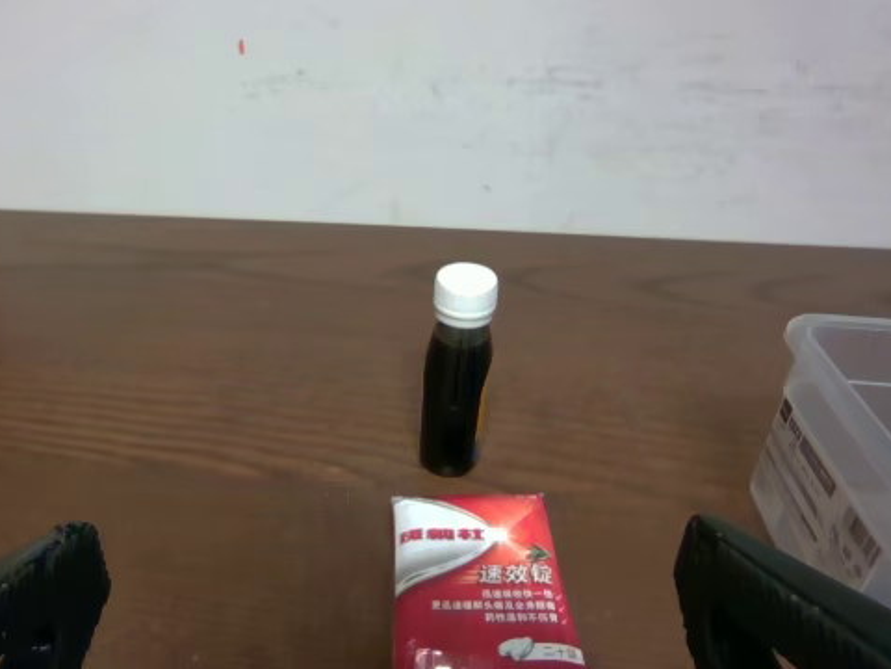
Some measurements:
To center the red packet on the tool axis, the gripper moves 39 millimeters right and 119 millimeters down.
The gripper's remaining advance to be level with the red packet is 85 millimeters.
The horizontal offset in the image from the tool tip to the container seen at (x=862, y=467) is 185 millimeters right.
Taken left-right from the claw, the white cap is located 42 millimeters right.
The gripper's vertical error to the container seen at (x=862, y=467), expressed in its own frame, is 73 millimeters down.
